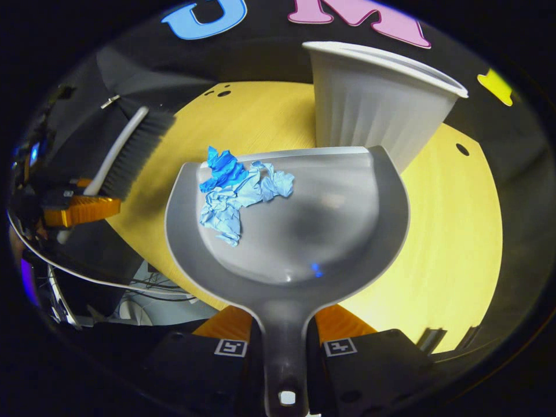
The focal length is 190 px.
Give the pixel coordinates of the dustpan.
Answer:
(287,232)

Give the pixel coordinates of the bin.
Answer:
(377, 104)

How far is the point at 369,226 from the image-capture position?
5.49 inches

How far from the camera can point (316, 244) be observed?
0.14 meters

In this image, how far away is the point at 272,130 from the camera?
37.0 centimetres

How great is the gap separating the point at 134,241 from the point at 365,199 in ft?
1.48

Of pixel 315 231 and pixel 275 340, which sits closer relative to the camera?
pixel 275 340

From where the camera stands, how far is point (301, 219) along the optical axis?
5.89 inches

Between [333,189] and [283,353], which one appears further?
[333,189]

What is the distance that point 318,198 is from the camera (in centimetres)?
15.3

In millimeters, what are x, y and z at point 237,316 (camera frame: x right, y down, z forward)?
(-25, 74, 92)

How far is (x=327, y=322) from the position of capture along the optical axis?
83mm

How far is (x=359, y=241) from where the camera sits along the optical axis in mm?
136

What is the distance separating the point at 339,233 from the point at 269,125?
1.110 feet

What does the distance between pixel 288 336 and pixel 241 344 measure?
3.1cm

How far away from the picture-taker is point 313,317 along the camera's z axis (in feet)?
0.29

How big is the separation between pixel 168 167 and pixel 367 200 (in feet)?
1.37

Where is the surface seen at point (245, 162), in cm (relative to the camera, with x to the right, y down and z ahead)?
(-3.0, -4.8, 16.4)

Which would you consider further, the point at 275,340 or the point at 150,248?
the point at 150,248
